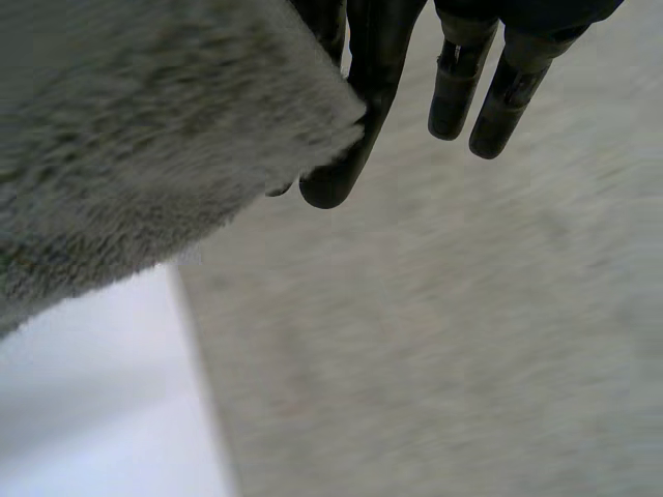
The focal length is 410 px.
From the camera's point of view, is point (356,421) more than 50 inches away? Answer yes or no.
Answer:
no
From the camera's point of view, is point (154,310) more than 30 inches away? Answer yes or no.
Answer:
no
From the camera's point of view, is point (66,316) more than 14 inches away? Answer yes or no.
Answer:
yes
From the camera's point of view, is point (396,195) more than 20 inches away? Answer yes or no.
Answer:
yes
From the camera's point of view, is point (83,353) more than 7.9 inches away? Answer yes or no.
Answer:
yes
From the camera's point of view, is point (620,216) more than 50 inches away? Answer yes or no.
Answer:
no
